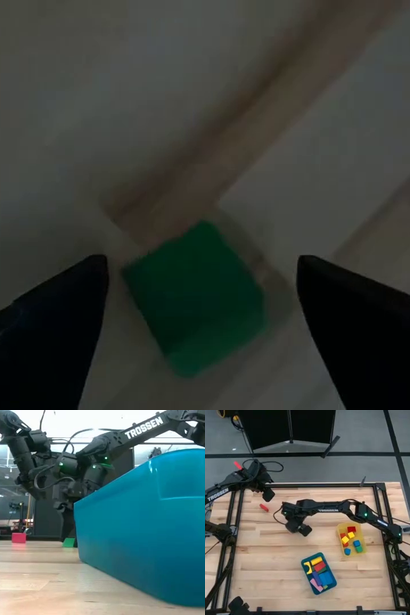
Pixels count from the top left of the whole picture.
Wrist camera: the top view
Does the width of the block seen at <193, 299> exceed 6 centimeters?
no
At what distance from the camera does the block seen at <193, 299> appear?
around 10.5 centimeters
